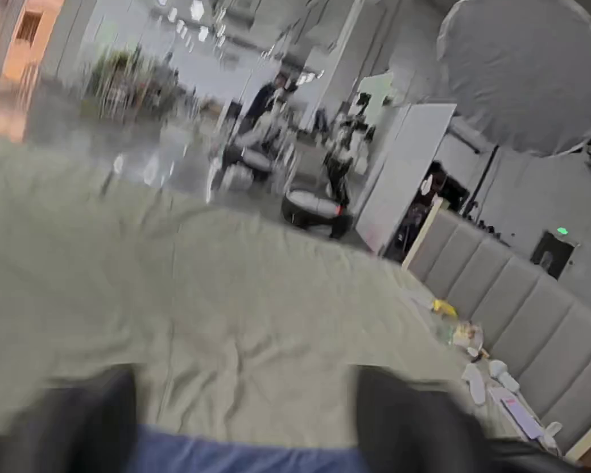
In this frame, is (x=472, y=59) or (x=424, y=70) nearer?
(x=472, y=59)

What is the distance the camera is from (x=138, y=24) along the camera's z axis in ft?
19.316

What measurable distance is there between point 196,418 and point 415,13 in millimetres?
8178

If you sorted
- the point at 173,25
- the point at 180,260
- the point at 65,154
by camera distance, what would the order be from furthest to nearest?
the point at 173,25, the point at 65,154, the point at 180,260

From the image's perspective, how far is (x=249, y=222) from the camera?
1171mm

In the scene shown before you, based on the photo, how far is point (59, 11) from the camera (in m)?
4.405

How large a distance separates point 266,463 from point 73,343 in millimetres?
300

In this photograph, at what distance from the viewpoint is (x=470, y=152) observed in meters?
8.664

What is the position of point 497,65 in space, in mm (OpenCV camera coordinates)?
(926, -735, 1142)

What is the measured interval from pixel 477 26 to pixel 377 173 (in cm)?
285.0

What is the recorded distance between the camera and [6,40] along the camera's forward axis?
159.61 inches

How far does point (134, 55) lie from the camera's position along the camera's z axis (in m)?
4.953

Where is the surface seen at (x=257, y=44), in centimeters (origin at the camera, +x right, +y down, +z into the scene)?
(-81.1, -472.5, 702.2)

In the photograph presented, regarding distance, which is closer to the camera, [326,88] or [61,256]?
[61,256]

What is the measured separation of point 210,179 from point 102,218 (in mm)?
3014

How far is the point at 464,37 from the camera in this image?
114.8 centimetres

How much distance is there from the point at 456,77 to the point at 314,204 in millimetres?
1925

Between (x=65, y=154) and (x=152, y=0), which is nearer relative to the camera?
(x=65, y=154)

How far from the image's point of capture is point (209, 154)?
15.994 feet

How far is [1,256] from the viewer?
396mm

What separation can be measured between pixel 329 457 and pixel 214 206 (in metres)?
0.941

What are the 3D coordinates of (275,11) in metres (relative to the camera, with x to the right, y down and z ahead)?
(-0.316, -5.586, 6.767)

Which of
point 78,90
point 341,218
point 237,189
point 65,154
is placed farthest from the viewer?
point 78,90
